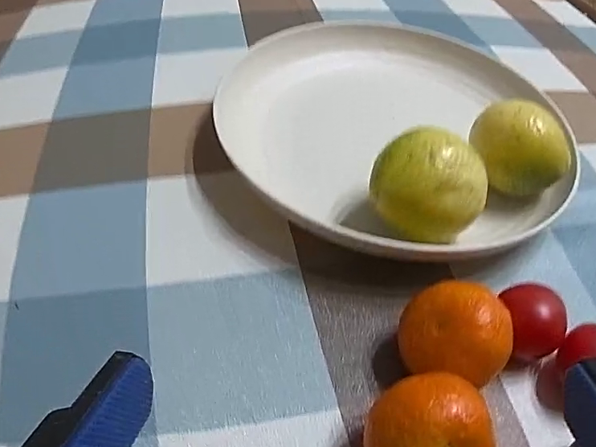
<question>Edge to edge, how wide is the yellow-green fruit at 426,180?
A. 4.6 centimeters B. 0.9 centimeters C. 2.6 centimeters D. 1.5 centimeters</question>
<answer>A</answer>
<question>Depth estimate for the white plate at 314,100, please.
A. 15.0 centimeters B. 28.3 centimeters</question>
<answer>B</answer>
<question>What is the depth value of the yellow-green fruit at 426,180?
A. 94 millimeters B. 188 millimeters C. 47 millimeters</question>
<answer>B</answer>
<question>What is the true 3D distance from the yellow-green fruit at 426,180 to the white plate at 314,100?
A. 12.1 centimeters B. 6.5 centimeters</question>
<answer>A</answer>
